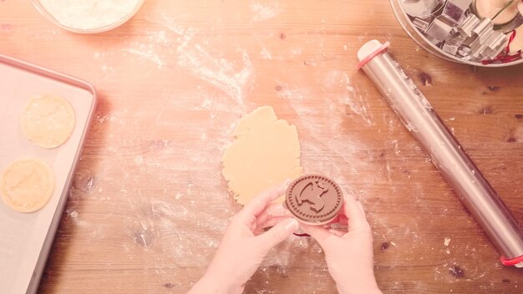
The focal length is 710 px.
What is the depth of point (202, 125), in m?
1.072
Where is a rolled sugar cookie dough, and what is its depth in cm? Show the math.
Location: (261, 154)
Endpoints: (238, 202), (277, 118)
Span in pixels = sqrt((277 - 238)^2 + (202 - 118)^2) = 93 px
Actual span: about 14.0 cm
Depth = focal length * actual span / span in pixels = 710 * 14.0 / 93 = 106.9 cm
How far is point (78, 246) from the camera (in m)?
1.052
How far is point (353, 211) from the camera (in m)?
0.954
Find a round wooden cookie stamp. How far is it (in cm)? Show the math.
Location: (314, 200)
Endpoints: (286, 194), (342, 205)
Span in pixels = sqrt((342 - 286)^2 + (205 - 194)^2) = 57 px
Actual span: about 7.5 cm
Depth = focal length * actual span / span in pixels = 710 * 7.5 / 57 = 93.4 cm
